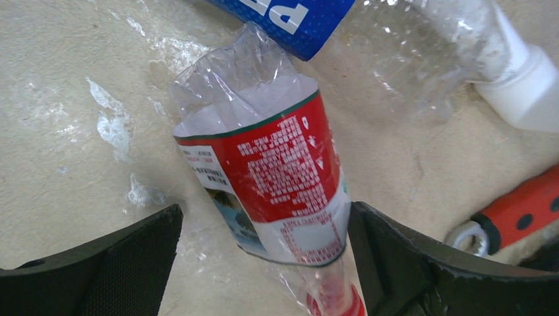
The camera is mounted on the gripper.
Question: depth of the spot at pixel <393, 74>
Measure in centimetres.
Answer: In this image, the depth of the spot at pixel <393, 74> is roughly 16.2 cm.

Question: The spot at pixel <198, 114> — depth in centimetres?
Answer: The camera is separated from the spot at pixel <198, 114> by 10.2 cm.

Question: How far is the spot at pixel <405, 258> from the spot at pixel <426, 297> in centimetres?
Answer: distance from the spot at pixel <405, 258> to the spot at pixel <426, 297> is roughly 1.3 cm

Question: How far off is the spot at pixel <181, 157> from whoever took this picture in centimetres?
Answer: The spot at pixel <181, 157> is at a depth of 14.8 cm.

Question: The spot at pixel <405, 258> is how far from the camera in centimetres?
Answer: In camera coordinates, the spot at pixel <405, 258> has a depth of 8.6 cm.

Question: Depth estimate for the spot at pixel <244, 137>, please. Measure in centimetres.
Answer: The distance between the lens and the spot at pixel <244, 137> is 9.1 cm.

